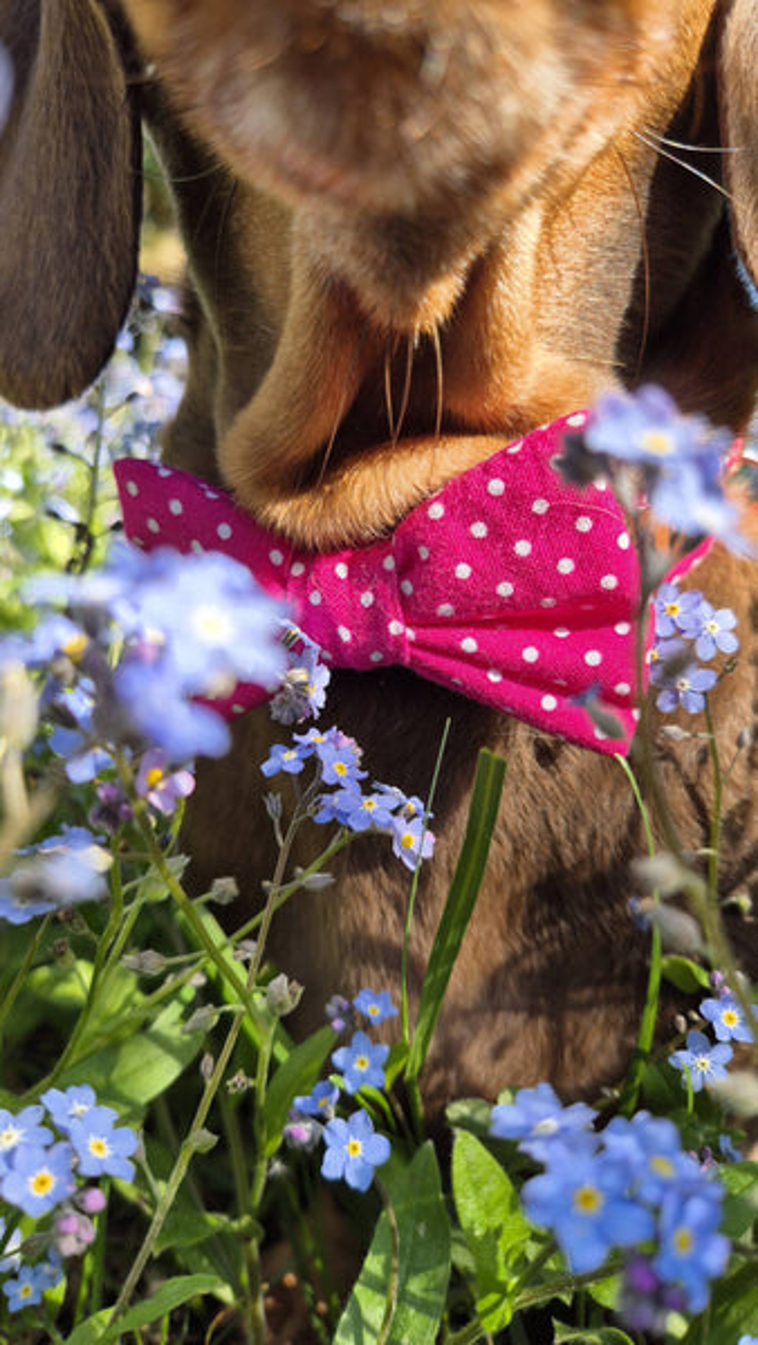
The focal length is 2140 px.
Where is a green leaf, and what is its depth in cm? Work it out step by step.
Pixel: (458, 904)
Edges: (411, 1077), (496, 756)
Size in pixels = √((496 - 411)² + (1077 - 756)²) = 332 px
True size ≈ 4.7 cm
Depth = focal length · true size / size in pixels = 2140 · 4.7 / 332 = 30.3 cm
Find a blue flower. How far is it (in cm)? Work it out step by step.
Pixel: (586, 1207)
Edges: (548, 1171), (633, 1245)
Size in pixels = √((633 - 548)² + (1245 - 1171)²) = 113 px
True size ≈ 1.0 cm
Depth = focal length · true size / size in pixels = 2140 · 1.0 / 113 = 18.9 cm
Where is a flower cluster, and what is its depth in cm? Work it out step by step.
Pixel: (622, 1200)
Edges: (516, 1095), (707, 1299)
Size in pixels = √((707 - 516)² + (1299 - 1095)²) = 279 px
True size ≈ 2.5 cm
Depth = focal length · true size / size in pixels = 2140 · 2.5 / 279 = 19.2 cm
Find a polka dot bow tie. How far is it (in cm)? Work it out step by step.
Pixel: (449, 586)
Edges: (126, 518), (633, 626)
Size in pixels = √((633 - 126)² + (626 - 518)²) = 518 px
True size ≈ 8.3 cm
Depth = focal length · true size / size in pixels = 2140 · 8.3 / 518 = 34.3 cm
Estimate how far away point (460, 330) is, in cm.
35.3
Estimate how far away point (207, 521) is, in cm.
37.2
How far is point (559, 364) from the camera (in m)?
0.372
